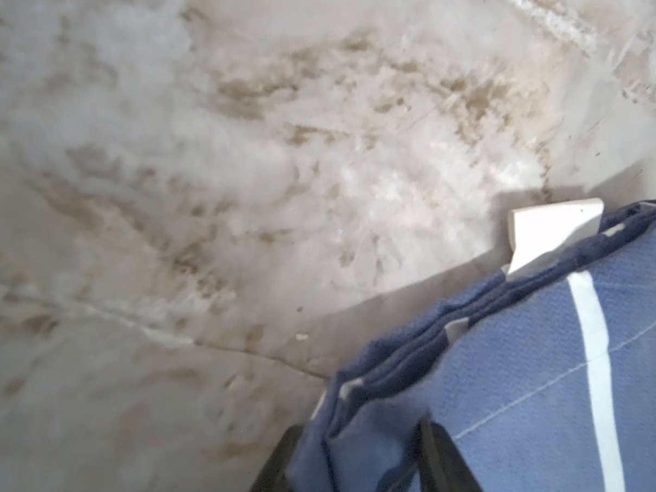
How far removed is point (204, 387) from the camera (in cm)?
8.7

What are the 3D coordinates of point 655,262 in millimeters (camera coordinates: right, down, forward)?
(101, 5, 102)

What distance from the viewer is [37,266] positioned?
7.7 cm

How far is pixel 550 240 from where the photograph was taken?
101 millimetres

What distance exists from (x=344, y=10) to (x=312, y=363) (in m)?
0.082

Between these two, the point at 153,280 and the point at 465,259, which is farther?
the point at 465,259

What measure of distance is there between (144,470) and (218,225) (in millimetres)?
52

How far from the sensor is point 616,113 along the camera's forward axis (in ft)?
0.381

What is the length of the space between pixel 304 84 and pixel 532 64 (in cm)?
7.3

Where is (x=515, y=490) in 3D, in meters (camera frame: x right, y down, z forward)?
(0.054, 0.065, 0.101)

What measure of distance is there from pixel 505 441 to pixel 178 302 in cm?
9.1

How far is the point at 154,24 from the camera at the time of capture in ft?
0.255

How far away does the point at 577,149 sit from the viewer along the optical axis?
11.2 centimetres

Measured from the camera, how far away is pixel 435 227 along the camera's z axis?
0.328ft

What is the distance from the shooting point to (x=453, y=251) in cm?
10.2

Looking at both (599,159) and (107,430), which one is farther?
(599,159)

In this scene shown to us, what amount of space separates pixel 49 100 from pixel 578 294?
132 millimetres

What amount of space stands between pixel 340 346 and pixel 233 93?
0.063m

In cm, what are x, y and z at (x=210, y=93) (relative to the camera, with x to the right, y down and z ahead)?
(-2.5, -3.1, 8.2)

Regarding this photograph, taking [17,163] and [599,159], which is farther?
[599,159]

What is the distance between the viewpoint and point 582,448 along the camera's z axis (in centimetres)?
10.7
